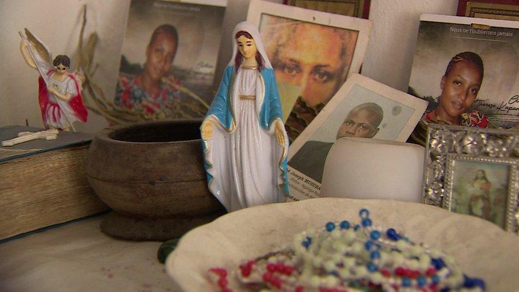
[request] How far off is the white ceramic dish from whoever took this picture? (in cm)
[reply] About 55.3 centimeters.
